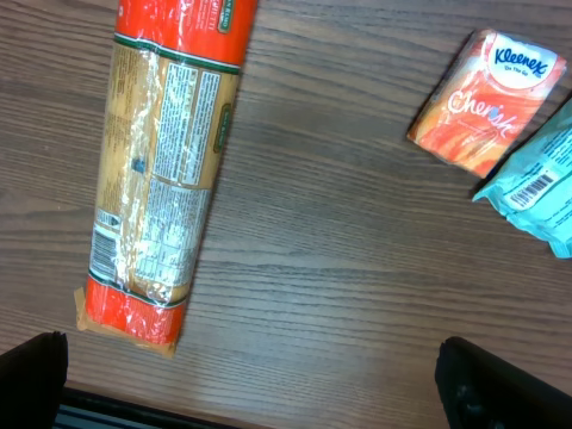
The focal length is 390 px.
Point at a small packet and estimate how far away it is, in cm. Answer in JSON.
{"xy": [504, 73], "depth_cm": 21.5}
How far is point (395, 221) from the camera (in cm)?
28.3
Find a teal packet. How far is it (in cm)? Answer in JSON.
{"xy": [563, 188], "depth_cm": 23.8}
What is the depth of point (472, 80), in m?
0.219
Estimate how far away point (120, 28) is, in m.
0.232
